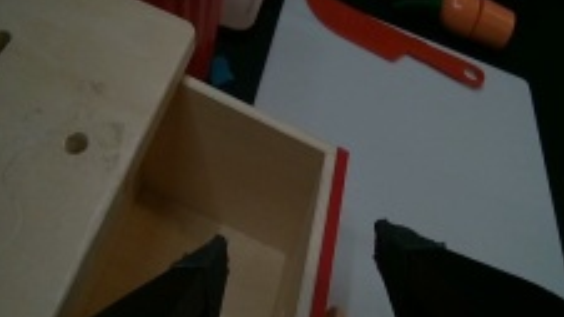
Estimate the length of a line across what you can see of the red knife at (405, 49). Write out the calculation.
Actual size ≈ 18.1 cm
Endpoints: (308, 3), (479, 85)
Apparent size = sqrt((479 - 308)^2 + (85 - 3)^2) = 190 px
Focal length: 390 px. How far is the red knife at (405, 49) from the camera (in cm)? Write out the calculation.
Depth = focal length * actual size / apparent size = 390 * 18.1 / 190 = 37.2 cm
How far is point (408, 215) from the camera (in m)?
0.29
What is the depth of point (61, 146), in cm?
14.6
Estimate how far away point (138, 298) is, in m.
0.10
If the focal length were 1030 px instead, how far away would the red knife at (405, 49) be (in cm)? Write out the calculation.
Depth = focal length * actual size / apparent size = 1030 * 18.1 / 190 = 98.1 cm
